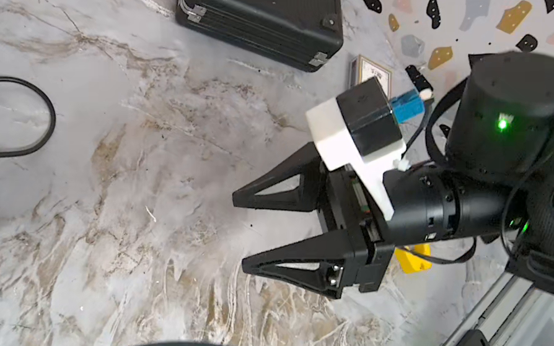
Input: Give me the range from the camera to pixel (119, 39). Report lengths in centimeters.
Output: 45 cm
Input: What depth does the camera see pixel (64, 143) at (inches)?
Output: 15 in
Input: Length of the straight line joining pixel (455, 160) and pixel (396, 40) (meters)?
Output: 0.51 m
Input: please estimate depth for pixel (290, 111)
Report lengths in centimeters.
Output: 56 cm
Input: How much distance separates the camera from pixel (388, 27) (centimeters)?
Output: 78 cm
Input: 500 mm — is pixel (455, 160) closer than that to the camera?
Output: yep
